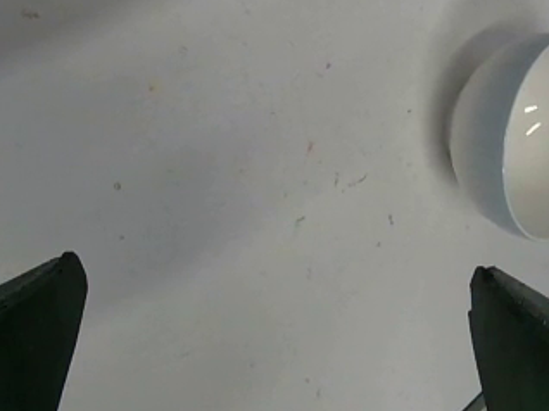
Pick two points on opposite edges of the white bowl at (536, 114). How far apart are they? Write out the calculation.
Real size ≈ 11.1 cm
Opposite edges: (533, 38), (533, 237)
Size in pixels = 237 − 38 = 199 px
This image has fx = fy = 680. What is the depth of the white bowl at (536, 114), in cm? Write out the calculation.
Depth = focal length × real size ÷ size in pixels = 680 × 11.1 ÷ 199 = 37.9 cm
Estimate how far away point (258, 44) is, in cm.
31.1
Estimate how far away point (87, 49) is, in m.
0.262
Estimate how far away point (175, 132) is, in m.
0.294
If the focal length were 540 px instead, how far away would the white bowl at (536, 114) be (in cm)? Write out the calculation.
Depth = focal length × real size ÷ size in pixels = 540 × 11.1 ÷ 199 = 30.1 cm
